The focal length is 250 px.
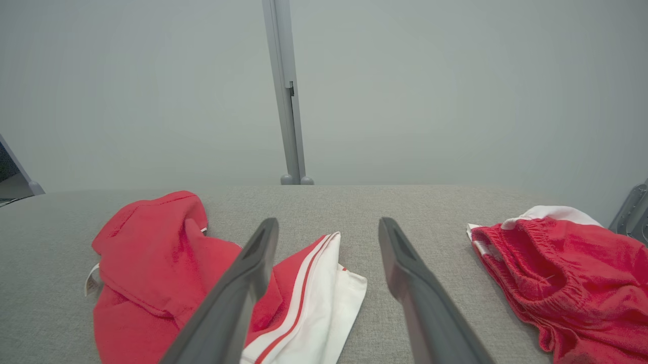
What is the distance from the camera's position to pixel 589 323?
0.170 m

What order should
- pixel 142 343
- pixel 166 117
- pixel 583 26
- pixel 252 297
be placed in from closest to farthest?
pixel 252 297 < pixel 142 343 < pixel 583 26 < pixel 166 117

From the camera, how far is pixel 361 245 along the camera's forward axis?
11.24 inches

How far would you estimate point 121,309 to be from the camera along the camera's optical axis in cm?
18.5

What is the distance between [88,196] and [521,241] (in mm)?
671

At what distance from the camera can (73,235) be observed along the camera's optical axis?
33.4 cm

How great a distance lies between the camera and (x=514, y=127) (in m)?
0.622

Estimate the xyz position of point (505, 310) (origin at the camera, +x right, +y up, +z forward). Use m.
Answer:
(0.156, -0.094, 0.210)

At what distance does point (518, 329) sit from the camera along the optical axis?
0.196 m

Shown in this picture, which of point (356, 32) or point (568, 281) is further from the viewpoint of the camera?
point (356, 32)

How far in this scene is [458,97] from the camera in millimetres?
602

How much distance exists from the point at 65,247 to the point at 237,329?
39.9 cm

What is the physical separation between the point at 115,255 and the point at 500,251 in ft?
1.202

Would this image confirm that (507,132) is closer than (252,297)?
No

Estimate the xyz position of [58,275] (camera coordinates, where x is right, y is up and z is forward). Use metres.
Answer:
(-0.294, -0.083, 0.265)

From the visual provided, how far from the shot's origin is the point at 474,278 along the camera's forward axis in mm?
240

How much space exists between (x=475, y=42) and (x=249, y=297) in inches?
27.57

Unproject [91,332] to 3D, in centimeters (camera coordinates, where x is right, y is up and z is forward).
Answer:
(-20.0, -11.3, 20.7)

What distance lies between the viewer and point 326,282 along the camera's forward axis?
214mm

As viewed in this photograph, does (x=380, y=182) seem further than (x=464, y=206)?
Yes

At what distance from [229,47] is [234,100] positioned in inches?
5.01

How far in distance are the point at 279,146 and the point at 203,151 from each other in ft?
0.798

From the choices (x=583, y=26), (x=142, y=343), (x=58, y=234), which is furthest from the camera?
(x=583, y=26)
